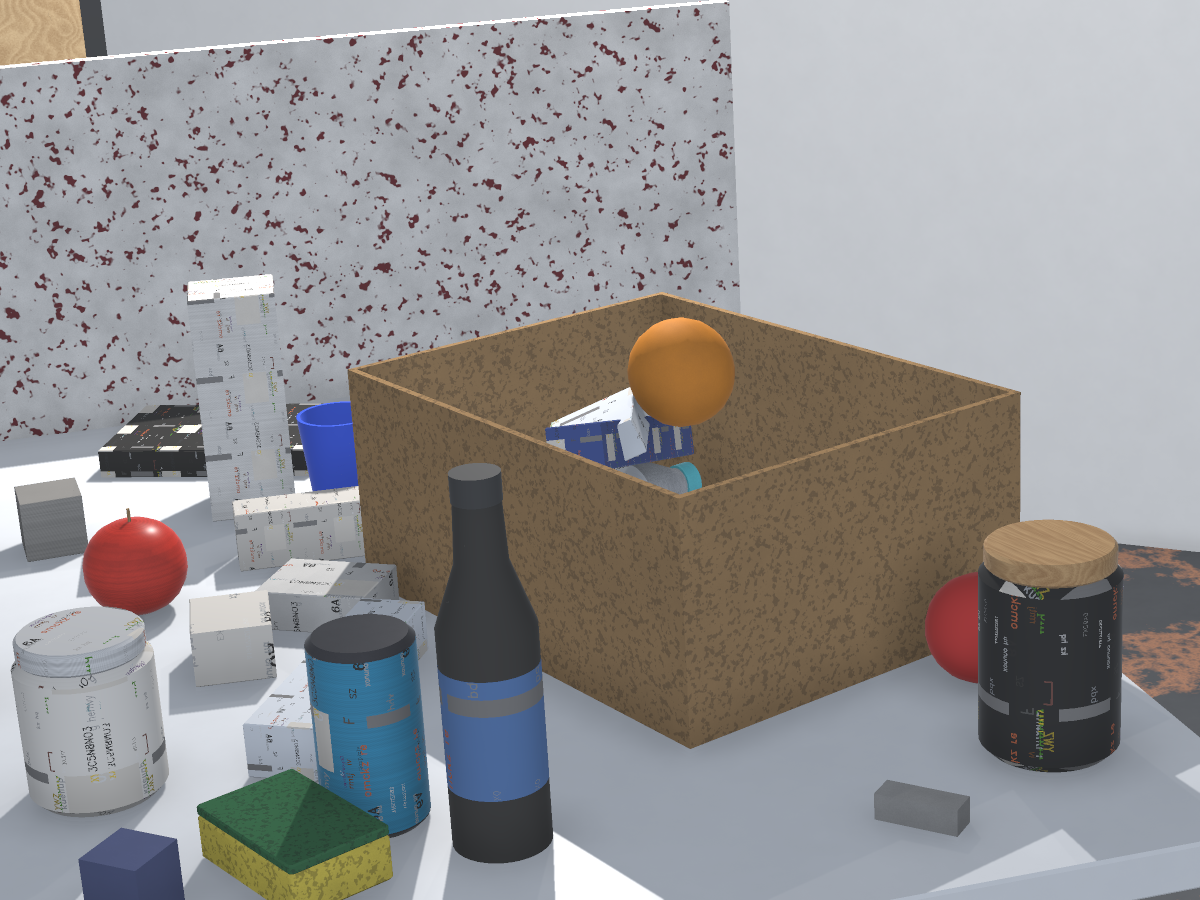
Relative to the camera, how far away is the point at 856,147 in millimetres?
4130

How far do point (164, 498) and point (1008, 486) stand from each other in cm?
76.7

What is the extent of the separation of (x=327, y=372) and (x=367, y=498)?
19.83 inches

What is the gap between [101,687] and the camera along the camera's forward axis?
136.7 centimetres

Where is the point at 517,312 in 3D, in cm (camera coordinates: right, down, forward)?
(-8.1, -13.6, 223.0)

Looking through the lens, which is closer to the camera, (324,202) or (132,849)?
(132,849)

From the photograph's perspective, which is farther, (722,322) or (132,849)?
(722,322)

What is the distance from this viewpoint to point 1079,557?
1347 millimetres

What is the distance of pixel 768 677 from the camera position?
1467 mm

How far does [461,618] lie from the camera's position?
1271 millimetres

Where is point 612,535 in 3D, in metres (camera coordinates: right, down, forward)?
(0.008, 0.055, 1.454)

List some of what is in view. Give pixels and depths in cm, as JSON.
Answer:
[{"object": "sponge", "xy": [295, 840], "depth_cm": 128.0}, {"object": "box", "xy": [240, 390], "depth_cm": 186.1}]

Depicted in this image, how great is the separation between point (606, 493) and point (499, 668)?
8.19 inches

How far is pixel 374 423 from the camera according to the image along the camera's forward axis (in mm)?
1679

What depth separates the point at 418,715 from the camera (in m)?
1.343

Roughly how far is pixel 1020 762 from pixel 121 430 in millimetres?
997

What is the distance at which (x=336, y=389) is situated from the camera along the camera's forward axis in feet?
7.239

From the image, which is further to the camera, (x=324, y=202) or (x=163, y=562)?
(x=324, y=202)
